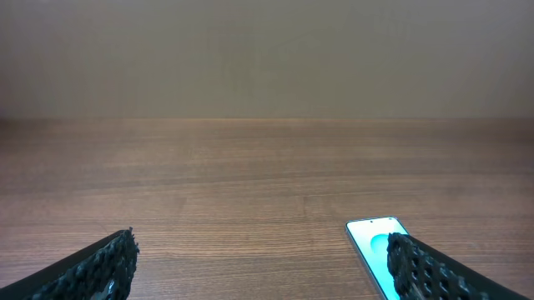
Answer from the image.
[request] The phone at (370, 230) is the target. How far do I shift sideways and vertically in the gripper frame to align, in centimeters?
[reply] Right by 12.2 cm, down by 15.4 cm
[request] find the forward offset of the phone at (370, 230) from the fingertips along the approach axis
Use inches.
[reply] 6.9 in
